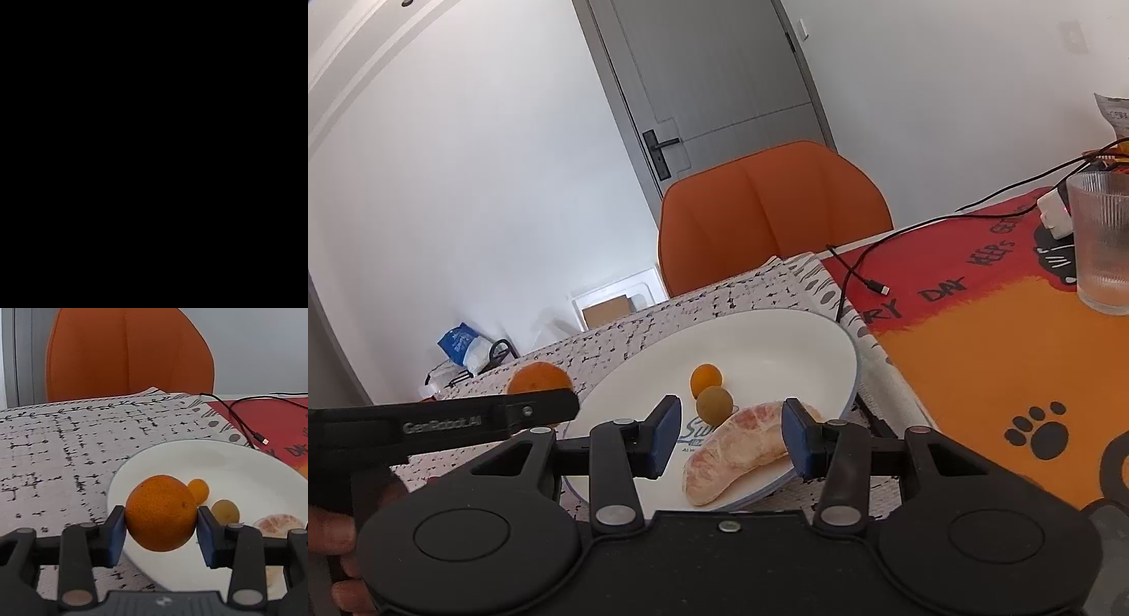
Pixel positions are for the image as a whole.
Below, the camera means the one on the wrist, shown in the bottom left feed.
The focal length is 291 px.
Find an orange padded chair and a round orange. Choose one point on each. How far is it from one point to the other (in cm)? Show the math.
Orange padded chair: at (127, 351), depth ≈ 74.7 cm
Round orange: at (160, 513), depth ≈ 12.9 cm
Difference across the image ≈ 29.4 cm
Depth difference = 74.7 - 12.9 = 61.8 cm
Distance = √(difference across the image² + depth difference²) = √(29.4² + 61.8²) = 68.4 cm
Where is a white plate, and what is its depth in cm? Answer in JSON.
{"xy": [264, 472], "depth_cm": 30.1}
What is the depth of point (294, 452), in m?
0.419
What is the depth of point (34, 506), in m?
0.249
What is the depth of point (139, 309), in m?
0.746
